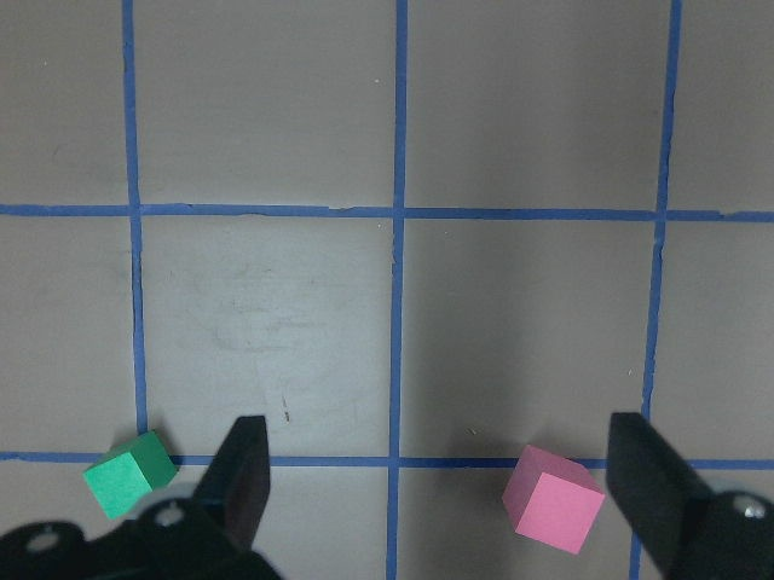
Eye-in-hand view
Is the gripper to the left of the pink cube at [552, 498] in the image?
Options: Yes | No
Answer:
Yes
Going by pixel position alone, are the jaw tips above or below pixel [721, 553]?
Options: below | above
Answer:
above
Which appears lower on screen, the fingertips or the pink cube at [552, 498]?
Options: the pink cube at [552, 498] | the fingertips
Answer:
the pink cube at [552, 498]
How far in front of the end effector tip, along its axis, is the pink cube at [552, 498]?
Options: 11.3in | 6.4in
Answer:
11.3in
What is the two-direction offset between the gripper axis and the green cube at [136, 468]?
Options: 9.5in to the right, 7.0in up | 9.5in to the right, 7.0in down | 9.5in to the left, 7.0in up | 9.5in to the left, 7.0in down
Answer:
9.5in to the left, 7.0in down
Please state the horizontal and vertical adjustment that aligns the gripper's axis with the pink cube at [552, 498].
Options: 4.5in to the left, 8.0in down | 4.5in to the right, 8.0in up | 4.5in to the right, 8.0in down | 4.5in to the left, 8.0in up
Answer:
4.5in to the right, 8.0in down
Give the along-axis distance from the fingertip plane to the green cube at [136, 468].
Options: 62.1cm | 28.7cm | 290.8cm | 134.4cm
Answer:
28.7cm
